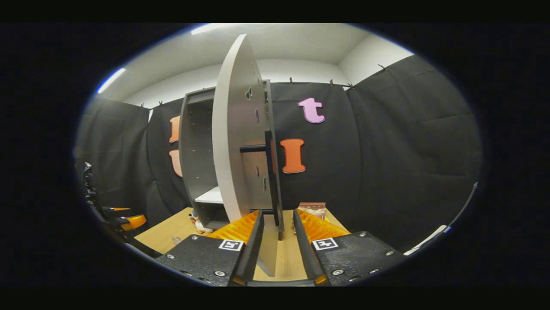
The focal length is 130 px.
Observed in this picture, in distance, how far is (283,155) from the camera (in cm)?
98.6

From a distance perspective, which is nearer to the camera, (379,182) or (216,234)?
(216,234)

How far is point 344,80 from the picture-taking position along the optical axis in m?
0.90

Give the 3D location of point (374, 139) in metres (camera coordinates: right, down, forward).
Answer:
(0.816, -0.240, 0.806)

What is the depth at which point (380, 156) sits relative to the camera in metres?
0.78

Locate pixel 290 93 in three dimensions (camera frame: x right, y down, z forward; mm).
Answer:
(129, -683, 929)

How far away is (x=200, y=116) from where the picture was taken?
1.889 ft

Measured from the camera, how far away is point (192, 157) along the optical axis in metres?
0.55

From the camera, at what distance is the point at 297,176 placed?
1000 mm

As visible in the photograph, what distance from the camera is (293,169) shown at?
39.20 inches

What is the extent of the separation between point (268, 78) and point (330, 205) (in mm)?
1427

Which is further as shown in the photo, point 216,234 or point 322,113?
point 322,113

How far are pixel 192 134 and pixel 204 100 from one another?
0.667 feet

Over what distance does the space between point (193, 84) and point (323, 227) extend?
5.330ft

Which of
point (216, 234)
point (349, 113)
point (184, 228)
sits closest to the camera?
point (216, 234)

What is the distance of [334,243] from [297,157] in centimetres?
93.6

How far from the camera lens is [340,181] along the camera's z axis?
0.97 metres

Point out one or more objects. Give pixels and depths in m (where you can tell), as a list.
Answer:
- patterned packet (312, 209): 0.741 m
- black door handle (271, 172)
